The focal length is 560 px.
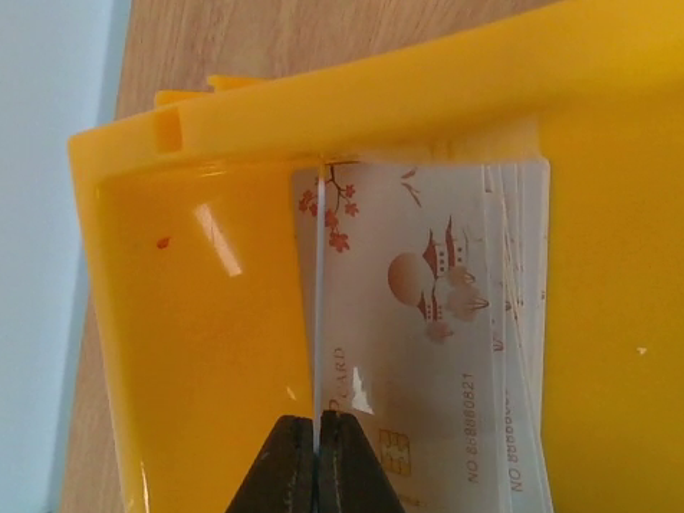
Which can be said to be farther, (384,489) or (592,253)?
(592,253)

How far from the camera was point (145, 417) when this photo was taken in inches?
4.44

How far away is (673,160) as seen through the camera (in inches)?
4.48

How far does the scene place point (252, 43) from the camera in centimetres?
17.7

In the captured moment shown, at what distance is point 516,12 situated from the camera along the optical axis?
0.129 metres

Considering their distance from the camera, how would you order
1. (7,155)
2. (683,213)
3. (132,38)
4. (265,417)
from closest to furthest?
(683,213)
(265,417)
(132,38)
(7,155)

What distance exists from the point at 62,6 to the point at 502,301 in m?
0.208

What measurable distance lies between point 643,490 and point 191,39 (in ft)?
0.614

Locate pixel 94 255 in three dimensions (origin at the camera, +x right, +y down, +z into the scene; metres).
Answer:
(-0.049, 0.000, 0.109)

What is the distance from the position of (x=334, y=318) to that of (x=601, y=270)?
63 millimetres

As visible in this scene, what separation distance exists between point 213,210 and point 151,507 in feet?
0.209

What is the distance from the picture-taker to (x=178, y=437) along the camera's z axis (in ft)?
0.388

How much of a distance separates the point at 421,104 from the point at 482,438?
8.8 cm

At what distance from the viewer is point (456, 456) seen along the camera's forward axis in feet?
0.435

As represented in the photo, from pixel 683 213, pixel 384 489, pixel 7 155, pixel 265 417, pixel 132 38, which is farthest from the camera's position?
pixel 7 155

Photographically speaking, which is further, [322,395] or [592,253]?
[322,395]

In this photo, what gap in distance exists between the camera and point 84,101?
24.7 centimetres

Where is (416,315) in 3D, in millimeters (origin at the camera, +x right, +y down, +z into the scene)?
(17, 13, 130)

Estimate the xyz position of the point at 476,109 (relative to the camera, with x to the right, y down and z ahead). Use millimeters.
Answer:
(15, -17, 64)

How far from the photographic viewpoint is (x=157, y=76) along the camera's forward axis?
208 millimetres

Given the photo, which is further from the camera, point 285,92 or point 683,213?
point 683,213

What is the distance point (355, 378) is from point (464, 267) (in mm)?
42

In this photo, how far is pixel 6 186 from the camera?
244mm
